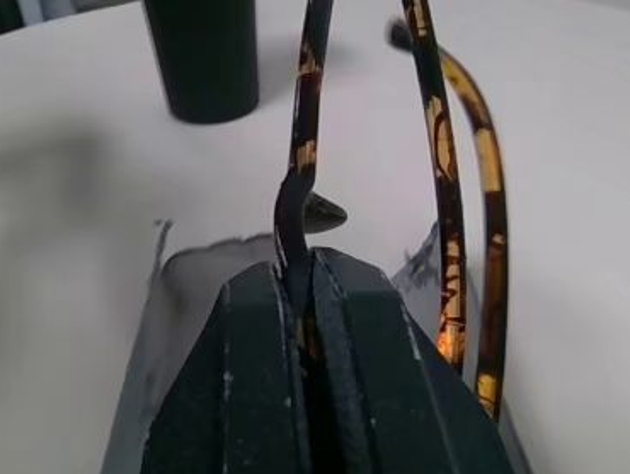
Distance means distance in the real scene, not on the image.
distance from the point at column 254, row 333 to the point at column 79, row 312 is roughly 21.7 centimetres
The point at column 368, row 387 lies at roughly 6.5 centimetres from the camera.
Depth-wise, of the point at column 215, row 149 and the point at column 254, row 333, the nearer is the point at column 254, row 333.
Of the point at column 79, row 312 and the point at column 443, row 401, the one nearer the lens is the point at column 443, row 401.
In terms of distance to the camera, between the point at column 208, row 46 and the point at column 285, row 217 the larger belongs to the point at column 208, row 46.
